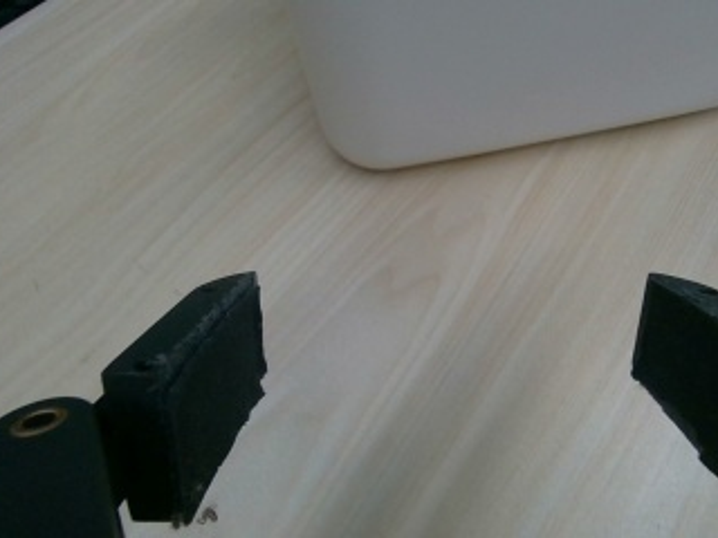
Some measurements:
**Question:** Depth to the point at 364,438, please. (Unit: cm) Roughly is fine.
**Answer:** 20

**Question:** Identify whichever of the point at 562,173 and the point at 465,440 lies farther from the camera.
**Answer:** point at 562,173

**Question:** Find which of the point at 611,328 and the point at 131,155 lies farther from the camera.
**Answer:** point at 131,155

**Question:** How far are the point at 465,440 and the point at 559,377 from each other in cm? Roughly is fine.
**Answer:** 5

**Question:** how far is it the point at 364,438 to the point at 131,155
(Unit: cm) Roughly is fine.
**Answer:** 21

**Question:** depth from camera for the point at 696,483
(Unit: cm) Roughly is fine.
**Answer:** 17

